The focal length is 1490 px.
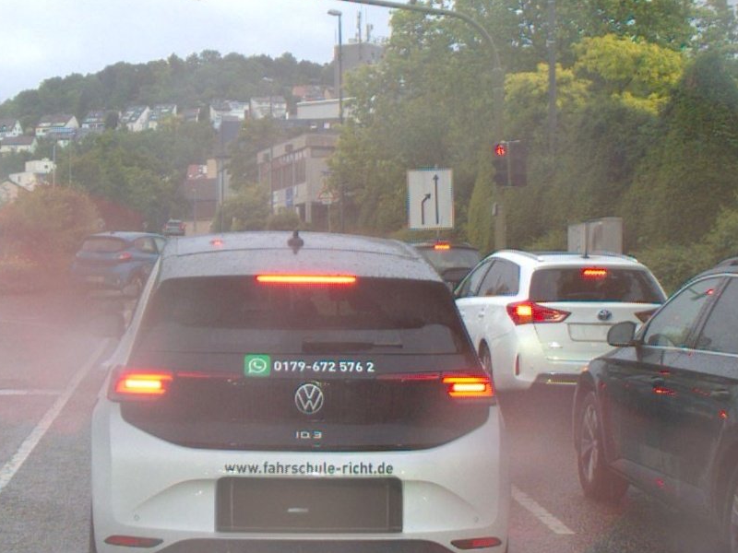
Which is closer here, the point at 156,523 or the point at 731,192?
the point at 156,523

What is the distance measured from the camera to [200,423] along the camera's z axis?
5840 millimetres

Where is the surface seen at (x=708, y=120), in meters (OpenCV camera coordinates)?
(5.89, -2.60, 26.51)

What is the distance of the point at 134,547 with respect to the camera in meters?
5.78

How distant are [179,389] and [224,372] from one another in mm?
186

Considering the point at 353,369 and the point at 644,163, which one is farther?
the point at 644,163

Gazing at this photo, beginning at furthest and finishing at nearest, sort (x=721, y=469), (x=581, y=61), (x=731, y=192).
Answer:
(x=581, y=61) > (x=731, y=192) > (x=721, y=469)

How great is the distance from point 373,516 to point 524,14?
50.9 metres

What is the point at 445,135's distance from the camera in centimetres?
4627

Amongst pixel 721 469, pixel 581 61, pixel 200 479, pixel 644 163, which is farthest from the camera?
pixel 581 61

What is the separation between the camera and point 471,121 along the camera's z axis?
45.7m

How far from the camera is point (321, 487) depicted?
5724mm

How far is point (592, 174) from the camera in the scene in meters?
30.0

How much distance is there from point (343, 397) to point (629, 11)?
180ft

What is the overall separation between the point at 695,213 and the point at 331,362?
2122cm

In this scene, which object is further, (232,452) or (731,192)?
(731,192)

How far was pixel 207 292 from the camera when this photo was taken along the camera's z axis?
19.4ft

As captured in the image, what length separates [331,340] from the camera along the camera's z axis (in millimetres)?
5828

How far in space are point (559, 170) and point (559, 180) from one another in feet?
1.10

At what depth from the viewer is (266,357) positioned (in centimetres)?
584

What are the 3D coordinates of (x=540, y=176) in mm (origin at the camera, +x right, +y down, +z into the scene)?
(3691, -2085, 32806)

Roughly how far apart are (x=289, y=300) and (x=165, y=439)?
27.7 inches

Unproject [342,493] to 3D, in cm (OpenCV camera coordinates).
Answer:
(-10, 79, 574)
